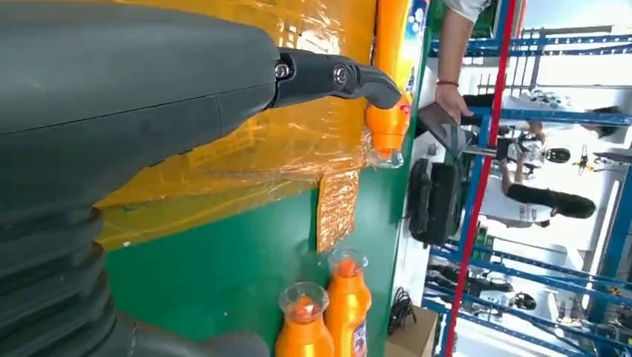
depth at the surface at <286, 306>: 39.7 cm
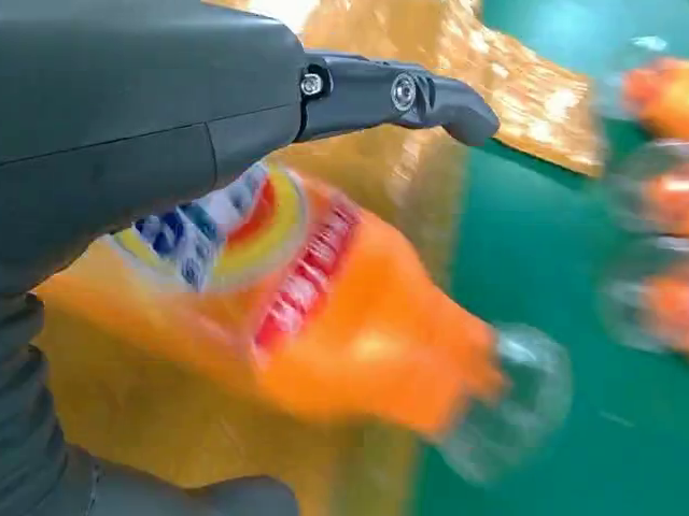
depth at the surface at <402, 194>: 22.8 cm
